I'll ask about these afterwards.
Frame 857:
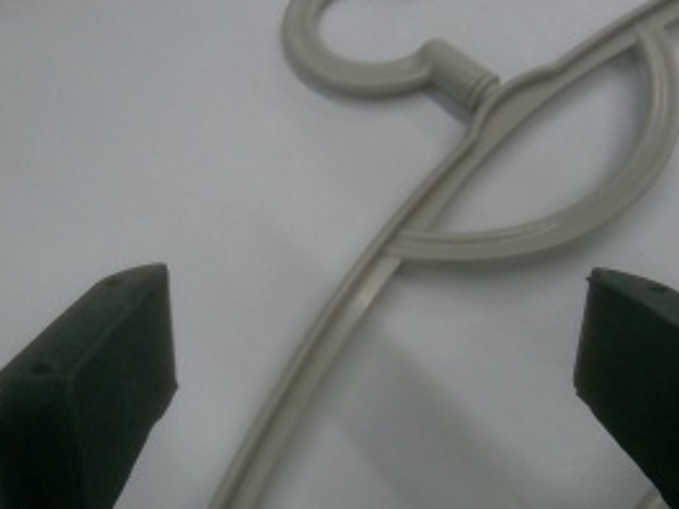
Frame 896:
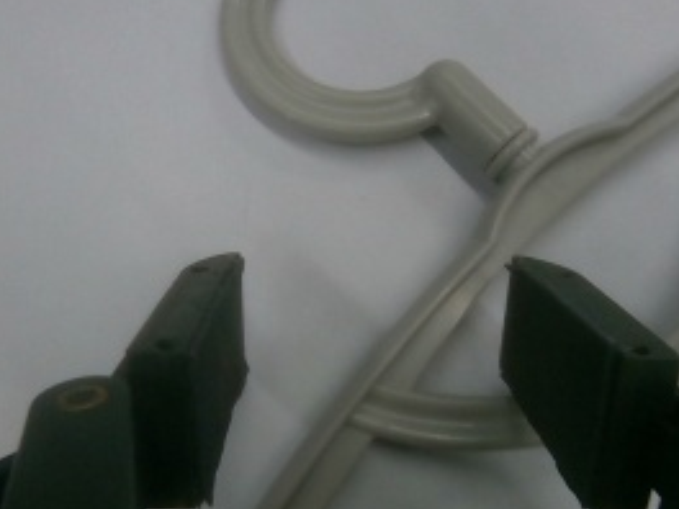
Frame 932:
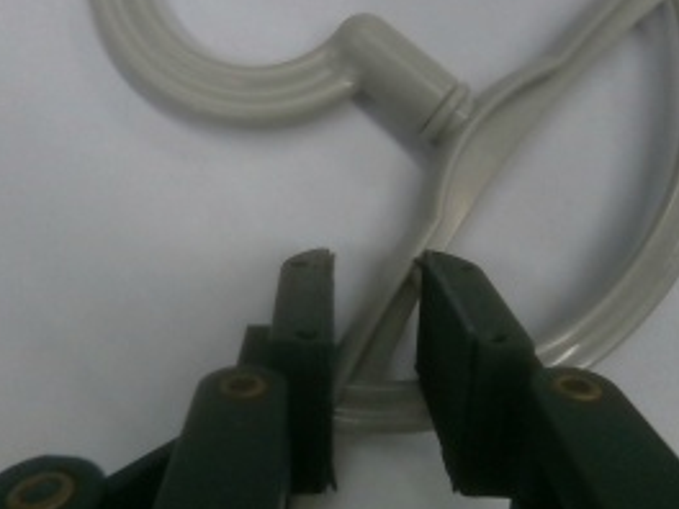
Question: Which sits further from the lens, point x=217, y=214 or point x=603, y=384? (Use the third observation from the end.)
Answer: point x=217, y=214

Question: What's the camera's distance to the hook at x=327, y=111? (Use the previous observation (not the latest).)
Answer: 0.120 meters

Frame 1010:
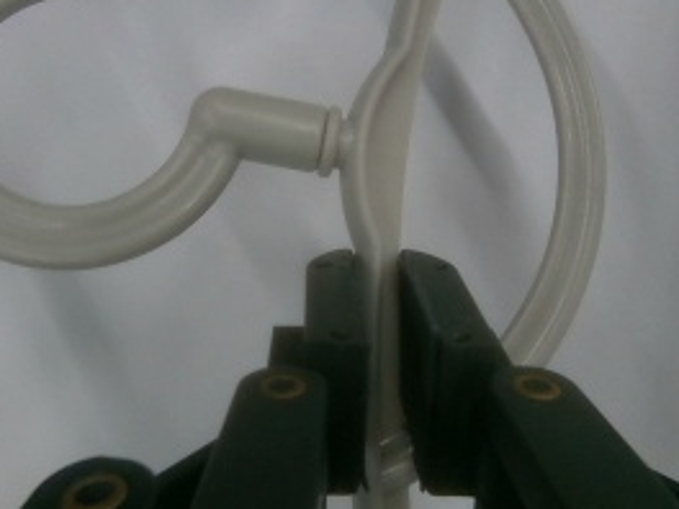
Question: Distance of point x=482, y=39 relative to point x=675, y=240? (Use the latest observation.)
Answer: 0.075 meters

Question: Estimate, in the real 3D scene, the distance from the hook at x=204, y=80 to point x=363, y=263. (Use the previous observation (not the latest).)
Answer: 0.047 meters

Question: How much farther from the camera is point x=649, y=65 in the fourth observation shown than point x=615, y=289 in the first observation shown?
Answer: 0.063 meters

